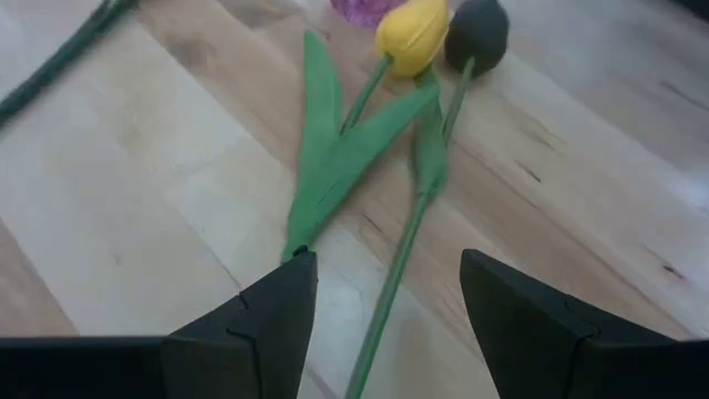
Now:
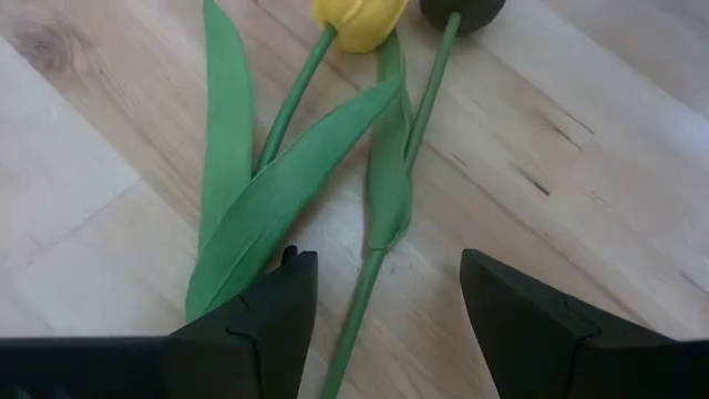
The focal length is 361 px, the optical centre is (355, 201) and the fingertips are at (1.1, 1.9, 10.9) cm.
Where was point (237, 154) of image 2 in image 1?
[330, 123]
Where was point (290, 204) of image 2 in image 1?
[368, 154]
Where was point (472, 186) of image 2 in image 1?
[487, 170]
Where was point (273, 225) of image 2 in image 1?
[350, 171]
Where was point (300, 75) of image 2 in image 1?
[367, 85]
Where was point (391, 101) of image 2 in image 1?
[428, 105]
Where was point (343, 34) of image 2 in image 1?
[399, 59]
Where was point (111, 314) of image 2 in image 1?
[232, 222]
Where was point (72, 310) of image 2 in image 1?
[204, 216]
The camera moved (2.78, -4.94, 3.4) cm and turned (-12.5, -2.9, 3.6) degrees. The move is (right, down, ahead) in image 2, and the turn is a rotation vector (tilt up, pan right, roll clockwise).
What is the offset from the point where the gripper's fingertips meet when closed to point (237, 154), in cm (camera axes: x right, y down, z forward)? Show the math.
In image 1: (330, 123)
Lens distortion: small
Corrected for the turn = (330, 123) rotated by (12.5, 2.9, -3.6) degrees = (339, 37)
Disparity in y = 37 - 154 = -117 px
Pixels from centre = 37 - 201 = -164 px
Depth = (focal length * move down - pixels from centre * move ahead) / disparity = (361 * (-4.94) - (-164) * 3.4) / (-117) = (-1783.34 - (-557.6)) / (-117) = -1225.74 / (-117) = 10.5 cm
Right of the camera = (x - centre x) * depth / focal length = (237 - 355) * 10.5 / 361 = -3.4 cm
Down from the camera = (y - centre y) * depth / focal length = (154 - 201) * 10.5 / 361 = -1.4 cm
Offset = (right, down, depth) - fingertips = (-3.4, -1.4, 10.5) - (1.1, 1.9, 10.9) = (-4.5, -3.3, -0.4) cm
Would closing now pinch that exact spot? no
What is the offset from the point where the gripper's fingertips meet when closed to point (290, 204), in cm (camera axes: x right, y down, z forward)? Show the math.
In image 1: (368, 154)
Lens distortion: small
Corrected for the turn = (368, 154) rotated by (12.5, 2.9, -3.6) degrees = (382, 69)
Disparity in y = 69 - 204 = -135 px
Pixels from centre = 69 - 201 = -132 px
Depth = (focal length * move down - pixels from centre * move ahead) / disparity = (361 * (-4.94) - (-132) * 3.4) / (-135) = (-1783.34 - (-448.8)) / (-135) = -1334.54 / (-135) = 9.9 cm
Right of the camera = (x - centre x) * depth / focal length = (290 - 355) * 9.9 / 361 = -1.8 cm
Down from the camera = (y - centre y) * depth / focal length = (204 - 201) * 9.9 / 361 = 0.1 cm
Offset = (right, down, depth) - fingertips = (-1.8, 0.1, 9.9) - (1.1, 1.9, 10.9) = (-2.9, -1.8, -1.0) cm
Would closing now pinch that exact spot? no
